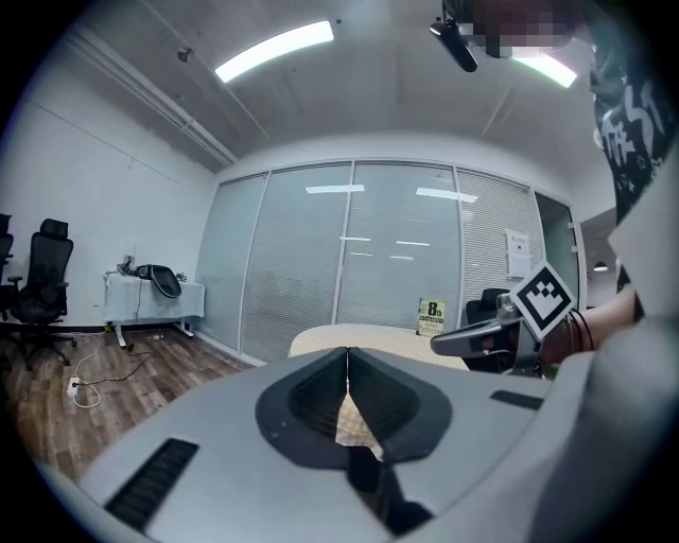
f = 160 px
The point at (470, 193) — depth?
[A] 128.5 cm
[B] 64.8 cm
[A]
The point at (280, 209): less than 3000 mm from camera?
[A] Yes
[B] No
[A]
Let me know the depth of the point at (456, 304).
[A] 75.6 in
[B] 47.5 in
[B]
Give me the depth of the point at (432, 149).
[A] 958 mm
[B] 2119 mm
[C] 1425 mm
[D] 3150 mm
[C]
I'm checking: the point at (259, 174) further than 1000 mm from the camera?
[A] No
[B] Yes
[B]
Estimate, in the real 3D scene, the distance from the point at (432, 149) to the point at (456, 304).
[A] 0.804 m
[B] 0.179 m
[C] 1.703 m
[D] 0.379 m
[C]
